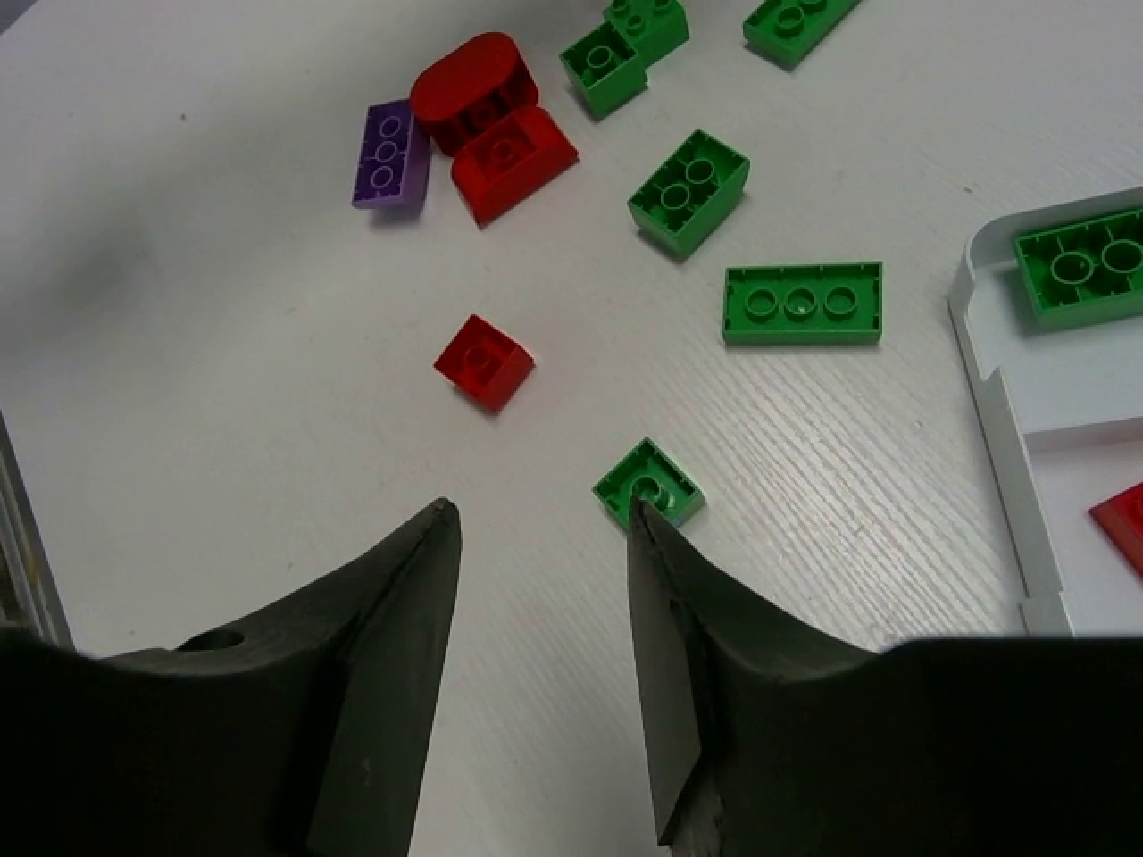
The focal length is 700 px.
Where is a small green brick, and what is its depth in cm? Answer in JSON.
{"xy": [649, 477], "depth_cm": 28.1}
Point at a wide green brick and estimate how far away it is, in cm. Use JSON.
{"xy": [1081, 268], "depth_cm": 25.5}
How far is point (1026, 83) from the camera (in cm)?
29.8
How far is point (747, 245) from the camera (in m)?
0.318
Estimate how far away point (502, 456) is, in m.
0.329
